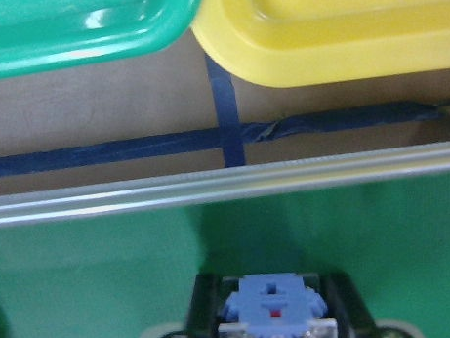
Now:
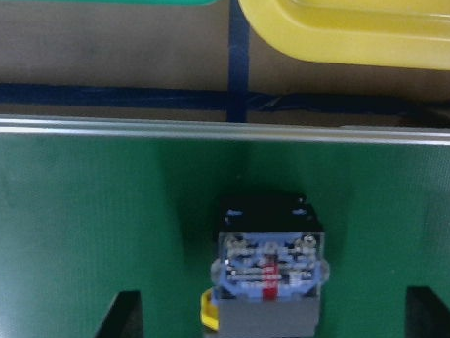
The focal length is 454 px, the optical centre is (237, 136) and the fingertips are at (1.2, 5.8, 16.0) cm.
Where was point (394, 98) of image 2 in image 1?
[409, 101]
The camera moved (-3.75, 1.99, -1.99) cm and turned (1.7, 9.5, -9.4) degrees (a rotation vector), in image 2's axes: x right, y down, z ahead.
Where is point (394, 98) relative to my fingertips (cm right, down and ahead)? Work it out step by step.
In image 1: (409, 101)
Lens distortion: small
With the camera's turn undone = (409, 101) rotated by (-1.7, -9.5, 9.4) degrees = (330, 137)
Disparity in x = 330 - 394 = -64 px
Pixels from centre = 330 - 237 = 93 px
Depth = (focal length × move right - pixels from centre × move ahead) / disparity = (454 × (-3.75) - 93 × (-1.99)) / (-64) = (-1702.5 - (-185.07)) / (-64) = -1517.43 / (-64) = 23.7 cm
Right of the camera = (x - centre x) × depth / focal length = (394 - 237) × 23.7 / 454 = 8.2 cm
Down from the camera = (y - centre y) × depth / focal length = (98 - 136) × 23.7 / 454 = -2.0 cm
From the fingertips = (right, down, depth) - fingertips = (8.2, -2.0, 23.7) - (1.2, 5.8, 16.0) = (7.0, -7.8, 7.7) cm
Would closing now pinch that exact spot? no
